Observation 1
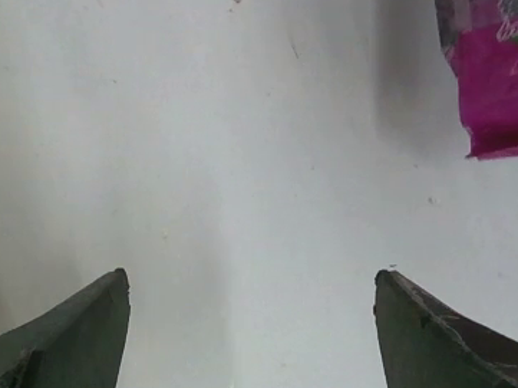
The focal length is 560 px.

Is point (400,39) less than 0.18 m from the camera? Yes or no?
no
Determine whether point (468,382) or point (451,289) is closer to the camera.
point (468,382)
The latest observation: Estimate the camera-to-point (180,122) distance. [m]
0.247 m
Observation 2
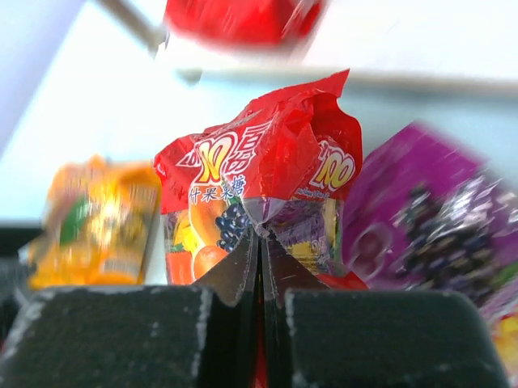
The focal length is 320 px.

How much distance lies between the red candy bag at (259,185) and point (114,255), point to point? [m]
0.257 m
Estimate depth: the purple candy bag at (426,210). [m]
0.202 m
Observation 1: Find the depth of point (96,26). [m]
0.236 m
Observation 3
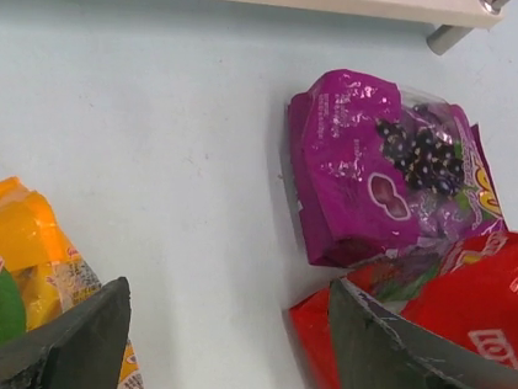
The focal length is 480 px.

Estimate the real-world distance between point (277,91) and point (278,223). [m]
0.114 m
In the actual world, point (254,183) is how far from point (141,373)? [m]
0.151 m
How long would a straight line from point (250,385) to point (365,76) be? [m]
0.227 m
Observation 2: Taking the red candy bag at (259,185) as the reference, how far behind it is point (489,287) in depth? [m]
0.049 m
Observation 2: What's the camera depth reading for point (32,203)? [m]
0.498 m
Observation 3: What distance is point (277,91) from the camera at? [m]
0.392 m
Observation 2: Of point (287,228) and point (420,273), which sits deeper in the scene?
point (420,273)
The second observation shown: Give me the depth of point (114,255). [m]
0.323 m
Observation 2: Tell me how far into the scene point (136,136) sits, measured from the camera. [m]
0.429 m
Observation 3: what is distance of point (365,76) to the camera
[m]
0.355 m
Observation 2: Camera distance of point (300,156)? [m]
0.135 m
